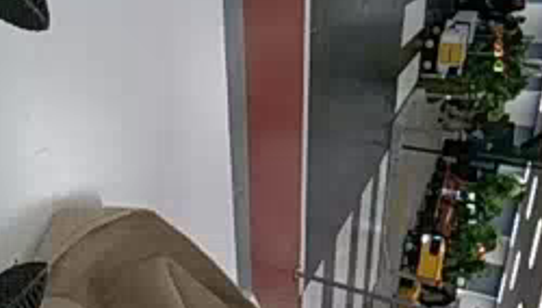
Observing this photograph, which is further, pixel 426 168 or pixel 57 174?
pixel 426 168

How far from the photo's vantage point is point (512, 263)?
10.906 meters

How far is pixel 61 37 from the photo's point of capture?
1.100 ft

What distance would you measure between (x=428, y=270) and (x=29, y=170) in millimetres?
9122

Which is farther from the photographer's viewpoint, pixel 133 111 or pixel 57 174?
pixel 133 111

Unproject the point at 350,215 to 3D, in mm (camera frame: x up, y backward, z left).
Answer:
(-653, -5071, -826)

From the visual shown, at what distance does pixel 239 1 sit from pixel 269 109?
81.9cm

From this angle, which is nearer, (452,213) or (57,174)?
(57,174)

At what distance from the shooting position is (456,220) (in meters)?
10.556

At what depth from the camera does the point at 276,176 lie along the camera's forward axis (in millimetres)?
3243

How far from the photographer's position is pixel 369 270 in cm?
655.0

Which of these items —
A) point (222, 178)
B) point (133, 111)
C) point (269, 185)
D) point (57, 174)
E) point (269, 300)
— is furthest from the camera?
point (269, 300)

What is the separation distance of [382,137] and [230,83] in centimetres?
410.3

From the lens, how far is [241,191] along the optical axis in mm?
2867

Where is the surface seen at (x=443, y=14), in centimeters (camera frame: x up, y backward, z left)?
(269.7, -923.3, -329.5)

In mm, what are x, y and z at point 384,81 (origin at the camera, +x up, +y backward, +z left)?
(878, -5763, -1357)

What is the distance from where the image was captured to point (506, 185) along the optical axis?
460.08 inches

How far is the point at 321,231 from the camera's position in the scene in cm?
417.8

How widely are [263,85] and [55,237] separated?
2.513 meters

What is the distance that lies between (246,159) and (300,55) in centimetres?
80.2

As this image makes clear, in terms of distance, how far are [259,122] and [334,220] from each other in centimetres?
196.4

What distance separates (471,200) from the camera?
1131.9 cm

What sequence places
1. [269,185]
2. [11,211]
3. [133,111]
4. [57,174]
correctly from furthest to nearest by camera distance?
1. [269,185]
2. [133,111]
3. [57,174]
4. [11,211]
